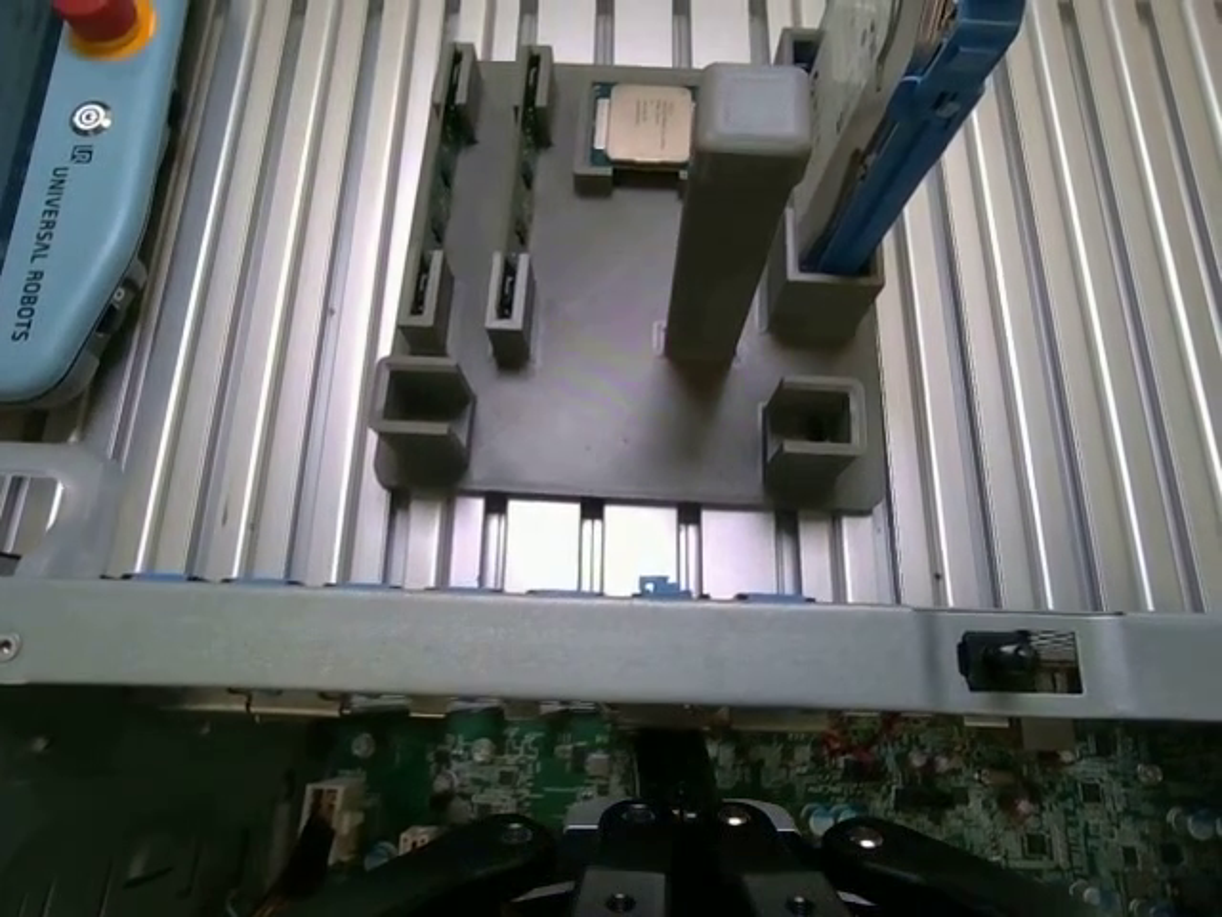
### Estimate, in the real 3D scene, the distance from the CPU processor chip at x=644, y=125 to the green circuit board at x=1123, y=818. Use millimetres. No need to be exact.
331

